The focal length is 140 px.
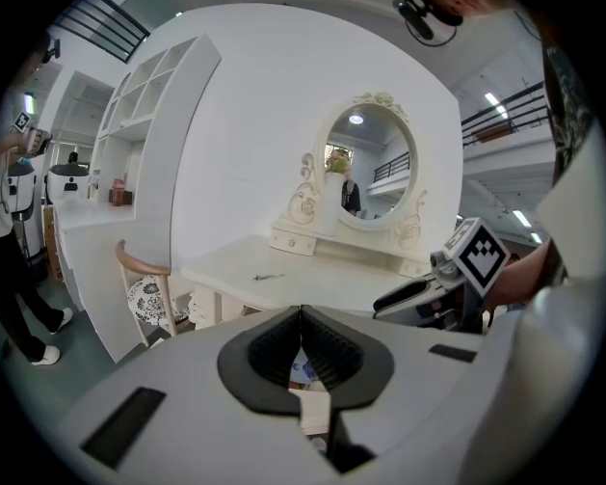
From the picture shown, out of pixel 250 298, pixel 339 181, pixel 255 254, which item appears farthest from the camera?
pixel 339 181

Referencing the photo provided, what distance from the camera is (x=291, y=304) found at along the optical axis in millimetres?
257

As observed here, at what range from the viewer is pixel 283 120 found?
0.564 m

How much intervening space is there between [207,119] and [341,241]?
3.214 feet

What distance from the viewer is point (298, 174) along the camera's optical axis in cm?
61.4

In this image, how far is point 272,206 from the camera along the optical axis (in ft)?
2.140

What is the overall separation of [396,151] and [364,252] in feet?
1.811

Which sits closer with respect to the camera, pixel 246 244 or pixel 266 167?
pixel 246 244

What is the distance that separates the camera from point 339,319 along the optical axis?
0.086 metres

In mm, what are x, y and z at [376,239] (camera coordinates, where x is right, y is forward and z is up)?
(344, 642, 12)

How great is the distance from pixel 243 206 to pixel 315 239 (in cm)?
39.3

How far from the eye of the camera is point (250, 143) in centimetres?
59.8

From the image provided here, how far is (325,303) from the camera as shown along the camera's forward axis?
0.914 ft

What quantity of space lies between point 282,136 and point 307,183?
26.6 centimetres

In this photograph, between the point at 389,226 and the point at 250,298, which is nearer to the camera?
the point at 250,298

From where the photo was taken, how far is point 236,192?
65.1 centimetres

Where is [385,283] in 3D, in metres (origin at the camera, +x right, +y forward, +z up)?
(0.277, 0.441, -0.140)
